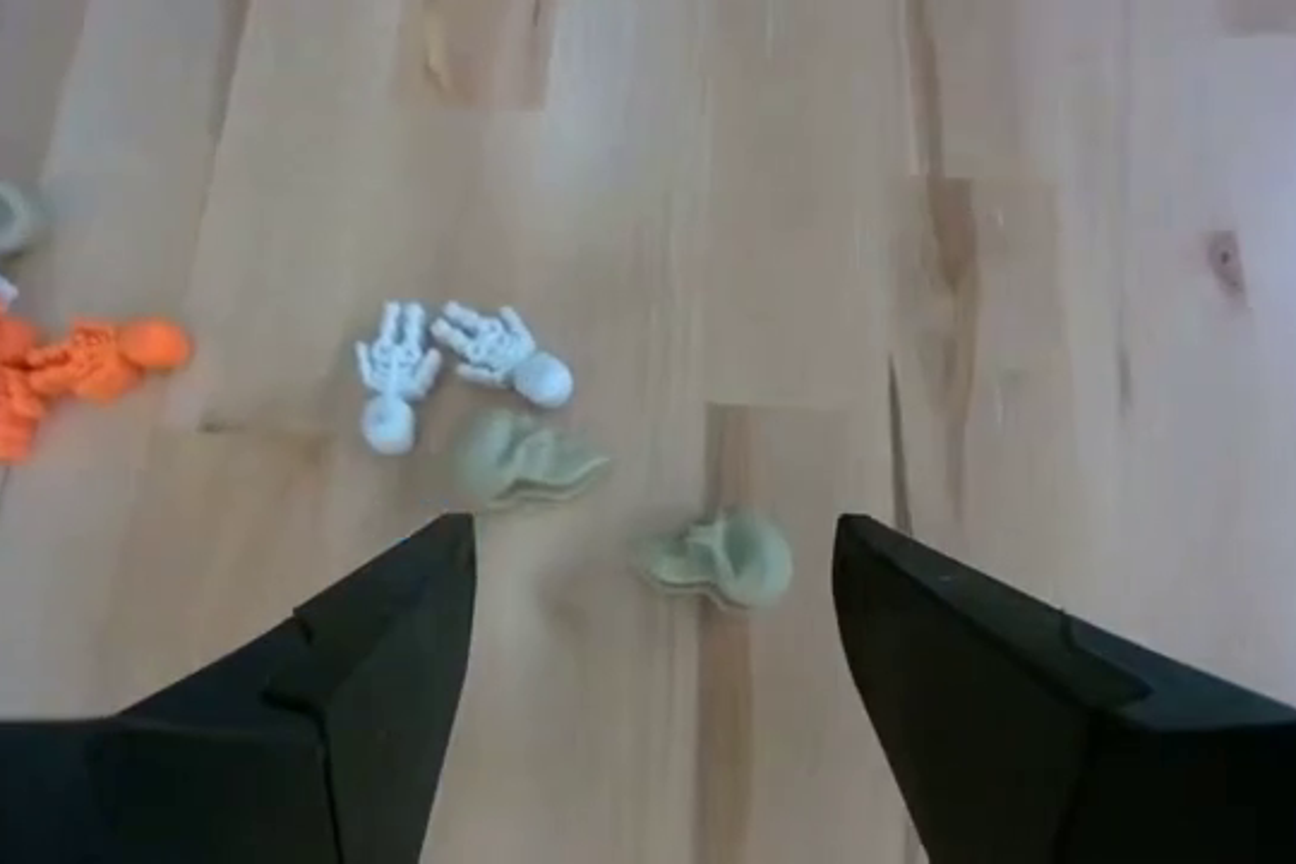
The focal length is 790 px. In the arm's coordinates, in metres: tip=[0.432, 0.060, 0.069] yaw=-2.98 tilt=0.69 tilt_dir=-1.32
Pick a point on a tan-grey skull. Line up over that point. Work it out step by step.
Tan-grey skull: at (721, 560)
Going straight down, the gripper lands at: (665, 607)
Error right in the image ≈ 0.013 m
Error up in the image ≈ 0.010 m
Image right, in the arm's axes = (cos(yaw), sin(yaw)) = (cos(-2.98), sin(-2.98)) = (-0.987, -0.161)
Image up, in the arm's axes = (-sin(yaw), cos(yaw)) = (0.161, -0.987)
Move = error right × image right + error up × image up = 0.013 × (-0.987, -0.161) + 0.010 × (0.161, -0.987) = (-0.011, -0.012) m
New position = tip + move = (0.432, 0.060) + (-0.011, -0.012) = (0.421, 0.048) m
Length of the move = √((-0.011)² + (-0.012)²) = 0.016 m
Lined up before the move (within 0.02 m)? 0.016 < 0.02, so yes
